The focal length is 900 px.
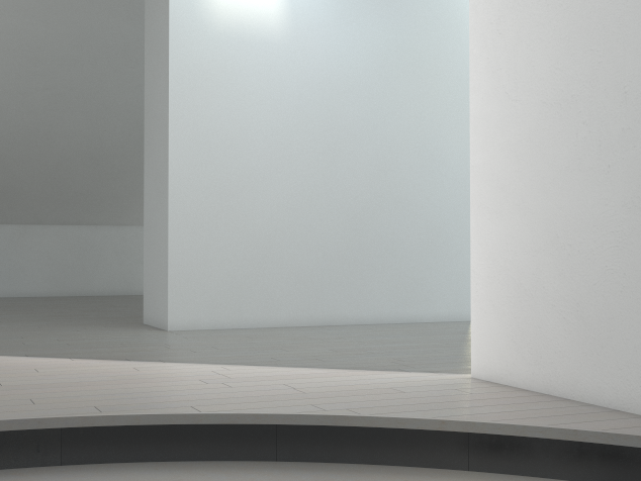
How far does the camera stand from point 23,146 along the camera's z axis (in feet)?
32.3

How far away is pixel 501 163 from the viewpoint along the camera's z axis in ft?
13.5

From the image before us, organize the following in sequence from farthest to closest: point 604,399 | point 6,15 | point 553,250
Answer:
point 6,15
point 553,250
point 604,399

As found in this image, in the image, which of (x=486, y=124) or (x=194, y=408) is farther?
(x=486, y=124)

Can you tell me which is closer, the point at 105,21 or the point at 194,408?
the point at 194,408

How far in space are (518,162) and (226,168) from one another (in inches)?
125

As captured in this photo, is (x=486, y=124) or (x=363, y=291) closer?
(x=486, y=124)

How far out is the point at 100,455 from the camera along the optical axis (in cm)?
320

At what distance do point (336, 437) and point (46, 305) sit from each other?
674 centimetres

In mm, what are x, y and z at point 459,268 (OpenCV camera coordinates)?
(1162, 232, 7675)

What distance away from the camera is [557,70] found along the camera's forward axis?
12.4 ft

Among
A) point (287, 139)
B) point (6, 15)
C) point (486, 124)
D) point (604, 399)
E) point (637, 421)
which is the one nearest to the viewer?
point (637, 421)

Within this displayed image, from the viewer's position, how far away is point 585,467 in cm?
308

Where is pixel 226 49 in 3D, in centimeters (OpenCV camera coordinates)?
(-71, -146, 677)

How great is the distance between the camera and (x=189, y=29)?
6.64m

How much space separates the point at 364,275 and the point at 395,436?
13.2 feet

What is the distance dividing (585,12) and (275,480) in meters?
2.18

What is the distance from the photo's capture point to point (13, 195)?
1048 centimetres

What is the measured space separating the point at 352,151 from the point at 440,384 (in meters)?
3.46

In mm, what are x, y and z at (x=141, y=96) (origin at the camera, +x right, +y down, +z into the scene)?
(-1980, -1591, 9744)

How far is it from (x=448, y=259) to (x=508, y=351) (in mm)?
3579

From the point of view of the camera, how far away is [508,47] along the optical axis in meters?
4.07

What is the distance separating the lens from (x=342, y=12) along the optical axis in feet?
23.7
